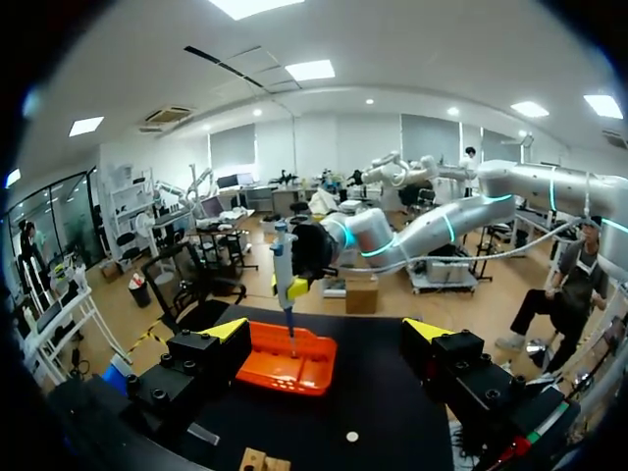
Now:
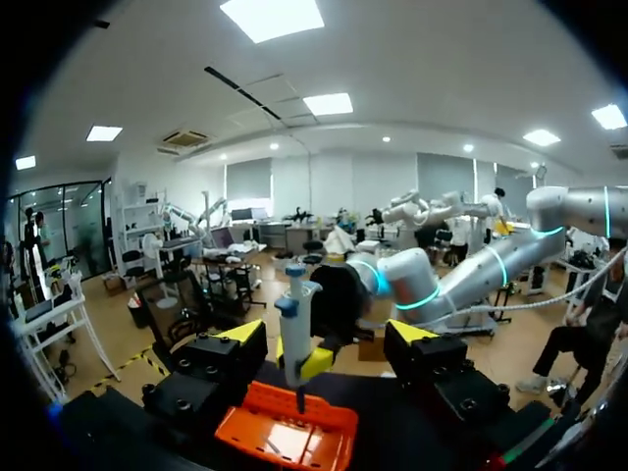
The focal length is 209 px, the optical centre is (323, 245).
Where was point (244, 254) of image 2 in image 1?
[235, 220]
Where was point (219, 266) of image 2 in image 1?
[212, 234]
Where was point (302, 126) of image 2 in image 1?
[285, 91]
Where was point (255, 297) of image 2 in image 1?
[247, 261]
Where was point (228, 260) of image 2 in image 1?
[220, 228]
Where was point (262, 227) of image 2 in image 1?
[249, 192]
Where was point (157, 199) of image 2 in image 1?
[144, 178]
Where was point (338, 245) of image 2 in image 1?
[321, 206]
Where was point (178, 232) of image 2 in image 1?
[167, 207]
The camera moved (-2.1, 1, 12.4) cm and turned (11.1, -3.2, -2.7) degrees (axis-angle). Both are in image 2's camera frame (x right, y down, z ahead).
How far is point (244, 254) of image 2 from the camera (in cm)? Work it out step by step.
In image 1: (235, 220)
Lens distortion: too large to triangulate
Depth ≈ 181.6 cm
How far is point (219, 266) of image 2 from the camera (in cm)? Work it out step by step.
In image 1: (212, 234)
Lens distortion: too large to triangulate
Depth ≈ 156.7 cm
